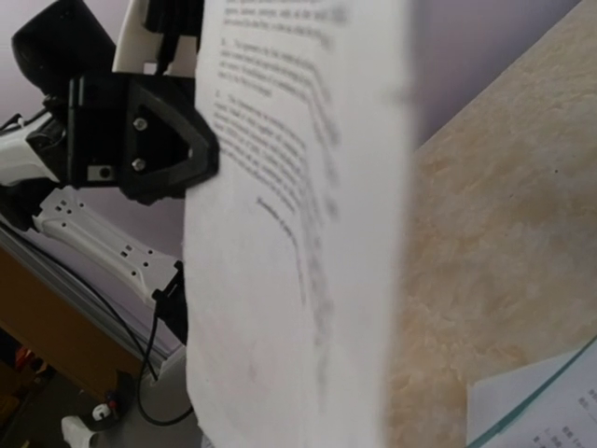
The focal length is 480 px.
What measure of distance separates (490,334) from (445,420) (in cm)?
7.6

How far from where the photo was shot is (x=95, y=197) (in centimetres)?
79.2

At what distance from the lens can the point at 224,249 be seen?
0.198 meters

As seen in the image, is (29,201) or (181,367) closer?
(29,201)

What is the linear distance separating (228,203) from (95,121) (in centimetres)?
10.3

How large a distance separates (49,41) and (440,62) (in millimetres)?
615

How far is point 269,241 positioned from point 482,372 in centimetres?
24.7

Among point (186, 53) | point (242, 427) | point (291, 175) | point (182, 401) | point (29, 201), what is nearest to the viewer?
point (291, 175)

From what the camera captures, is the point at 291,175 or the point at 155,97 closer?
the point at 291,175

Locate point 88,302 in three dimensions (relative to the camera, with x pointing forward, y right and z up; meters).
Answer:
(0.849, -0.388, -0.148)

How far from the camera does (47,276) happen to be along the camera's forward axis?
812 mm

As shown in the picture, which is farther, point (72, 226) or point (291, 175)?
point (72, 226)

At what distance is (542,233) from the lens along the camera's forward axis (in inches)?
15.16

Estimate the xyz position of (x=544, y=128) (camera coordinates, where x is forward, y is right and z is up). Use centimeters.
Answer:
(49.0, 28.0, 10.7)

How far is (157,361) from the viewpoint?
89.2cm

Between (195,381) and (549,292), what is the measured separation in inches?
10.50

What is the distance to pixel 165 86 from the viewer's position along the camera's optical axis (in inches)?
8.92

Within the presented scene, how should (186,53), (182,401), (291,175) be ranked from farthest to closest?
(182,401), (186,53), (291,175)

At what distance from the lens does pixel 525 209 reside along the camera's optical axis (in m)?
0.424

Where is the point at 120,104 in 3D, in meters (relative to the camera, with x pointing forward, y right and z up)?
(0.236, -0.090, 0.063)

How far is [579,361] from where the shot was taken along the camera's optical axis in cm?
27.0

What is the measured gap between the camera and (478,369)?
13.30 inches

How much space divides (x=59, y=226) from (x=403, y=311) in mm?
413
